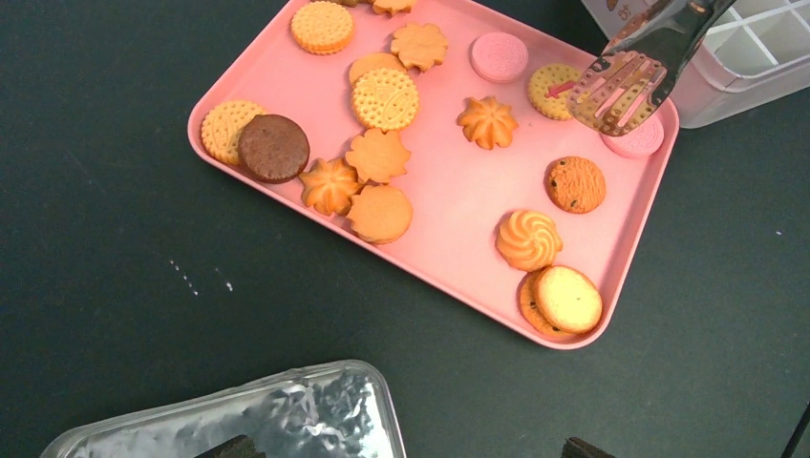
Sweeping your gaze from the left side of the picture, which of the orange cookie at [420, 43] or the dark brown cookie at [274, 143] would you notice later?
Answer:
the orange cookie
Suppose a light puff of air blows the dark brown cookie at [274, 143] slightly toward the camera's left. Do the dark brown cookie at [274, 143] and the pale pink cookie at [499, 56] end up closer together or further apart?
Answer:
further apart
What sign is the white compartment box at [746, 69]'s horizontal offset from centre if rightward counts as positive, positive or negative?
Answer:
positive
